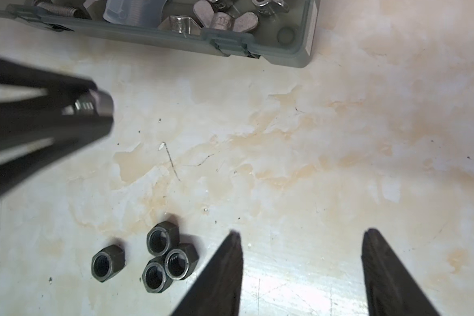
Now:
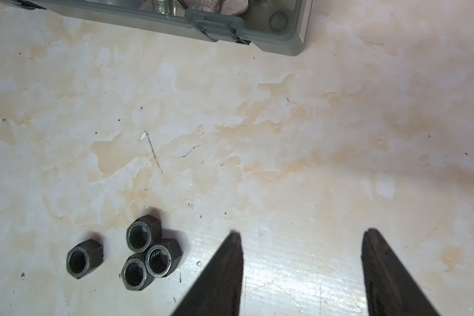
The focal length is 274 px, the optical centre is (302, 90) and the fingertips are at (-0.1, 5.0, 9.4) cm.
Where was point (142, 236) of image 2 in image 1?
[161, 241]
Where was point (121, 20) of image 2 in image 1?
[142, 39]
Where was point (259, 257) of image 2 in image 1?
[271, 261]
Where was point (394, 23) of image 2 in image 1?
[395, 34]
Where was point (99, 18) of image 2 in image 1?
[121, 38]
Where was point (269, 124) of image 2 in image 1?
[278, 133]
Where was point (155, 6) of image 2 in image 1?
[173, 25]
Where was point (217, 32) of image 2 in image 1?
[229, 48]
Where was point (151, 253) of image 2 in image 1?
[170, 257]
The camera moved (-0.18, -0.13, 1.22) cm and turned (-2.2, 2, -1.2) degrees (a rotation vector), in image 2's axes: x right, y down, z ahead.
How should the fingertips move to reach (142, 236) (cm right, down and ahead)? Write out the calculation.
In image 1: (161, 241)
Lens distortion: small
Corrected for the turn = (161, 241) rotated by (2.2, -2, 1.2) degrees = (149, 227)
Shift in y = 227 - 236 = -9 px, too small to triangulate
Depth: about 20.4 cm
Right of the camera: about -12.0 cm
Down from the camera: about 10.2 cm
From the fingertips = (right, down, depth) - fingertips = (-12.0, 10.2, 20.4) - (-0.1, 5.0, 9.4) = (-11.9, 5.2, 11.0) cm
Would the fingertips close on that exact spot? no
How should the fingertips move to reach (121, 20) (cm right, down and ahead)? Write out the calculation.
In image 1: (142, 39)
Lens distortion: small
Corrected for the turn = (142, 39) rotated by (2.2, -2, 1.2) degrees = (129, 23)
Shift in x = 129 - 121 = 8 px, too small to triangulate
Depth: about 21.4 cm
Right of the camera: about -14.1 cm
Down from the camera: about -5.1 cm
From the fingertips = (right, down, depth) - fingertips = (-14.1, -5.1, 21.4) - (-0.1, 5.0, 9.4) = (-14.0, -10.1, 12.0) cm
Would the fingertips close on that exact spot? no
